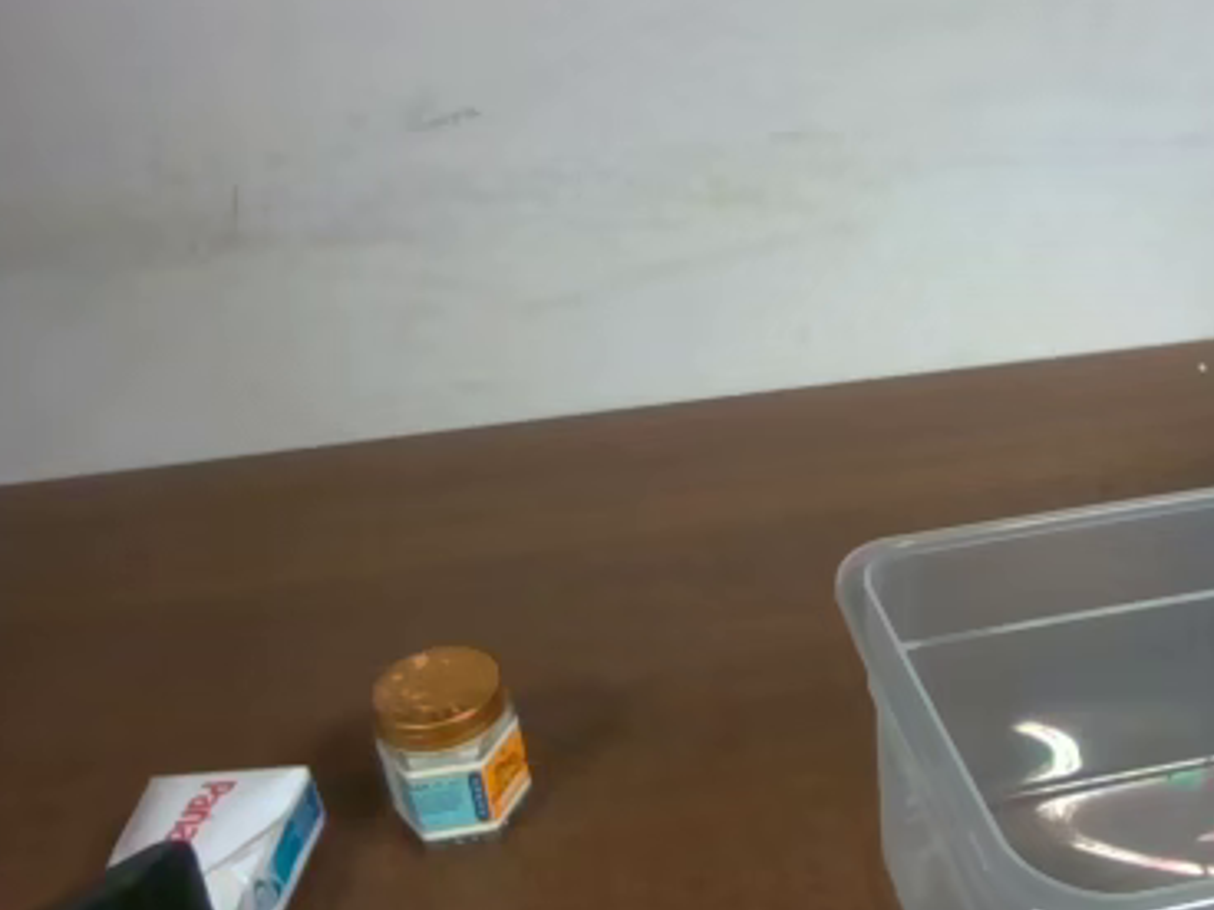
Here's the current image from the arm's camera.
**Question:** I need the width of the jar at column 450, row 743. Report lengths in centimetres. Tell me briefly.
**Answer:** The jar at column 450, row 743 measures 4.1 cm across.

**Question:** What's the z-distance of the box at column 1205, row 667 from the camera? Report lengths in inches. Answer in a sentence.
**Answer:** The depth of the box at column 1205, row 667 is 12.7 in.

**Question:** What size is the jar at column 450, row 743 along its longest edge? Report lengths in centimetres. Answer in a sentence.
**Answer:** From one end to the other, the jar at column 450, row 743 is roughly 5.9 cm.

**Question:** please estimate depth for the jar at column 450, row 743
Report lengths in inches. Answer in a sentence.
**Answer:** Measured from the camera, the jar at column 450, row 743 is 12.5 in away.

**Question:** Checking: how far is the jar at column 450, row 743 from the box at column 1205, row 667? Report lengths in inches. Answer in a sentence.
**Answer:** The segment joining the jar at column 450, row 743 and the box at column 1205, row 667 has a length of 9.0 in.

